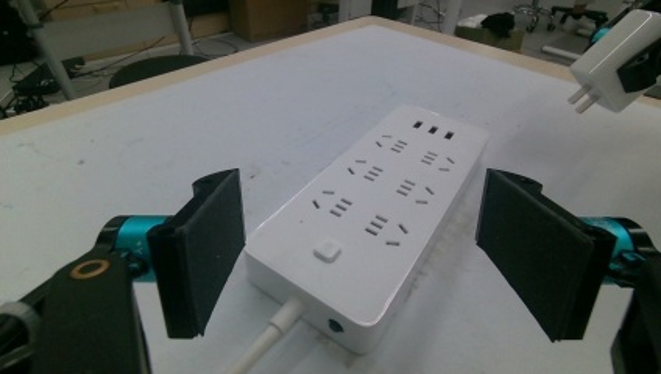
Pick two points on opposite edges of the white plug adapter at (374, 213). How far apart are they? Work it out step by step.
True span ≈ 8.7 cm
Edges: (316, 178), (430, 248)
Span in the image = √((430 - 316)² + (248 - 178)²) = 134 px
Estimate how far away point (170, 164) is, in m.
0.289
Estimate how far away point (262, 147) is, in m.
0.312
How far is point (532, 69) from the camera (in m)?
0.483
